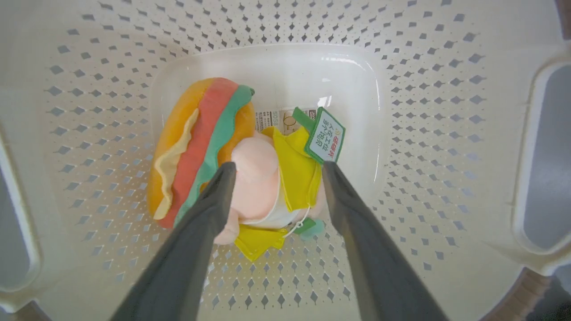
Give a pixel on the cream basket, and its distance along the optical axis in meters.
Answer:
(424, 134), 0.199 meters

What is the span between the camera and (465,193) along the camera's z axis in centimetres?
16.0

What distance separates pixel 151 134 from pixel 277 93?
0.135m

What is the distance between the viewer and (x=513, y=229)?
0.125m

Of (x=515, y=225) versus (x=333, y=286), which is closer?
(x=515, y=225)

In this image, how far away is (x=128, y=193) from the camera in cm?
19.0

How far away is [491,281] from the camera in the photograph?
5.10 inches

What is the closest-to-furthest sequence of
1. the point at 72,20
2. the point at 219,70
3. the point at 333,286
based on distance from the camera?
1. the point at 72,20
2. the point at 333,286
3. the point at 219,70

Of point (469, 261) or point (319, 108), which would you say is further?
point (319, 108)

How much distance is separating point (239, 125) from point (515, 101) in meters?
0.180

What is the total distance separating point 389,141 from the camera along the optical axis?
0.244m

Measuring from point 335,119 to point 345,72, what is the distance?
0.053 meters

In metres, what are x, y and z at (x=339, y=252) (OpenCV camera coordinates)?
(0.056, 0.098, 0.218)

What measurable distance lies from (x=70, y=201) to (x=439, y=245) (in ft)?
0.908

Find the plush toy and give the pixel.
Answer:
(250,178)

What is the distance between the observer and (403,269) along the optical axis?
0.055 m

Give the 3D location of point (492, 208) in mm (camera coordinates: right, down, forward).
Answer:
(139, 36, 139)

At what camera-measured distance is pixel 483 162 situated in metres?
0.147

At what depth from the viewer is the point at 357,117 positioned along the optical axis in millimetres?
248
